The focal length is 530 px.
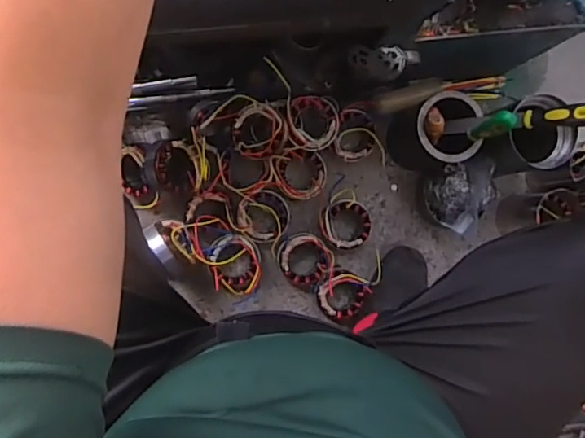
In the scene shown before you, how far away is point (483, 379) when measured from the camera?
0.539 m

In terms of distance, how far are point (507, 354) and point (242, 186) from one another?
50.5 cm

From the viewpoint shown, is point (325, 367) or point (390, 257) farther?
point (390, 257)

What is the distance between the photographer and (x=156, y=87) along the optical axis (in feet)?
2.725

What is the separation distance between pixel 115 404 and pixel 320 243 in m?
0.499

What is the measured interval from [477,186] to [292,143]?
32.3 centimetres

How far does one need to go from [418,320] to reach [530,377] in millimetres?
125

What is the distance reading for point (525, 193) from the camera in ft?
3.312

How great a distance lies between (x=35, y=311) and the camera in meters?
0.189

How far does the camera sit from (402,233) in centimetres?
97.8

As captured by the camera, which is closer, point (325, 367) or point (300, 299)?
point (325, 367)

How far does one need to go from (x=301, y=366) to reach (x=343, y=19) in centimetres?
47.8

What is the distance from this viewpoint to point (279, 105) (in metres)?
0.896

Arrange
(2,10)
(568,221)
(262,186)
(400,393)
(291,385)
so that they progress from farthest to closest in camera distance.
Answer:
(262,186)
(568,221)
(400,393)
(291,385)
(2,10)

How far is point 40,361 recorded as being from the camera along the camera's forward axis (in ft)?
0.629

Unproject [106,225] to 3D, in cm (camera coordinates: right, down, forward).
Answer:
(-8.0, 0.3, 22.6)

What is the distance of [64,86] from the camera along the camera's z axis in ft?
0.626

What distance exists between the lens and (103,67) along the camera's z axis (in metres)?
0.205

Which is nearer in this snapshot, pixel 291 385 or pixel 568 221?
pixel 291 385

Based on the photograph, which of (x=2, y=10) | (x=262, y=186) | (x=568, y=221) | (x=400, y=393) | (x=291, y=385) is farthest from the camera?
(x=262, y=186)

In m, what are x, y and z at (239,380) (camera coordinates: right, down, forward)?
(-0.042, 0.128, 0.417)

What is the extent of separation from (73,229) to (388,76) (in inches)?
24.27

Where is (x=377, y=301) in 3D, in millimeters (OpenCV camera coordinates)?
(145, 141, 901)
